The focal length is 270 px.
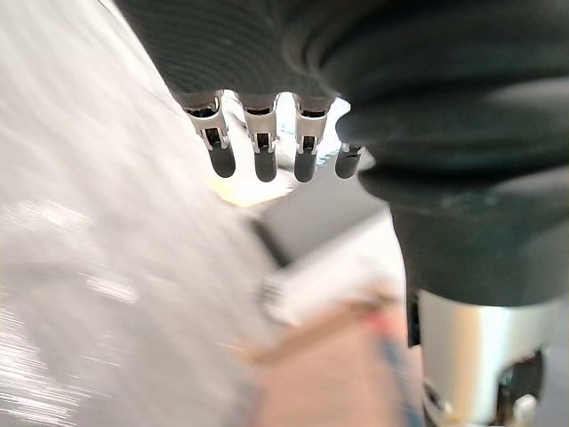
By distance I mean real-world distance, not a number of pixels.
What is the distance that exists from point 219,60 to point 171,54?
1.3 centimetres

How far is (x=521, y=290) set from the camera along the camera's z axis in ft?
0.220

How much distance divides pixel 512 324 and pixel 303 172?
5.80 inches

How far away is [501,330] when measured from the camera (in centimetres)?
7.7

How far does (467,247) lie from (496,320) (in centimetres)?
2.7

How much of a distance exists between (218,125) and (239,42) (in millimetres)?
74

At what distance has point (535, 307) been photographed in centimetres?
7.0

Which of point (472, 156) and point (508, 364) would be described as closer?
point (472, 156)

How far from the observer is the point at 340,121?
0.238ft

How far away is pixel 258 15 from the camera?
0.061 meters

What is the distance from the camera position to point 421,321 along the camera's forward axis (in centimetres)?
9.7

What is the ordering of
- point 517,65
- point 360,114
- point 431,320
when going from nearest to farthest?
point 517,65 → point 360,114 → point 431,320

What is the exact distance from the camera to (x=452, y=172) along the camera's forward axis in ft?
0.182

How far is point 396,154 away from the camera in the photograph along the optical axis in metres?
0.064

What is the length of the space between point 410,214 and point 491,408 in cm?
8.8

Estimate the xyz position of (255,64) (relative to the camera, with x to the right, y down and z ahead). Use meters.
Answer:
(-0.010, -0.046, 0.078)

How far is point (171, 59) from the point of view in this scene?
7.7 cm

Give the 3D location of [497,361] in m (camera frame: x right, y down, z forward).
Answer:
(0.066, 0.045, 0.085)

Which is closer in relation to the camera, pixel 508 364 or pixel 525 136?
pixel 525 136

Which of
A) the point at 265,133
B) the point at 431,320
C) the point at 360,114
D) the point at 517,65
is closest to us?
the point at 517,65

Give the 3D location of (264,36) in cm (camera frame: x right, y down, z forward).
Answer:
(-0.7, -4.6, 6.7)

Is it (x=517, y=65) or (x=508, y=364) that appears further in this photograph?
(x=508, y=364)

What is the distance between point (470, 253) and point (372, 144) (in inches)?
1.44
